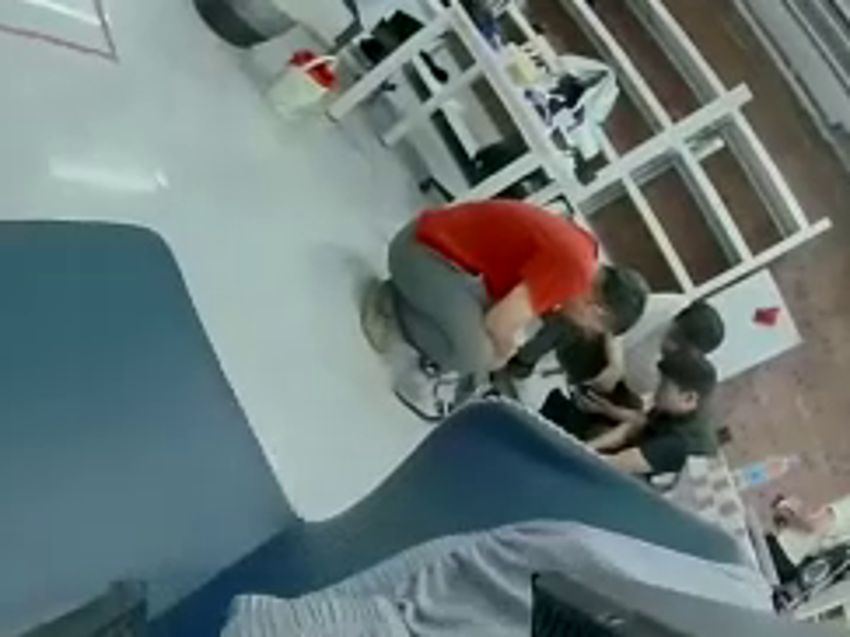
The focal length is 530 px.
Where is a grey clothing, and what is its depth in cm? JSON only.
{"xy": [442, 302], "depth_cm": 164.8}
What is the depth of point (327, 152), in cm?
228.5
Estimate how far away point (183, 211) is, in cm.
138.9
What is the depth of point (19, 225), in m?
0.48
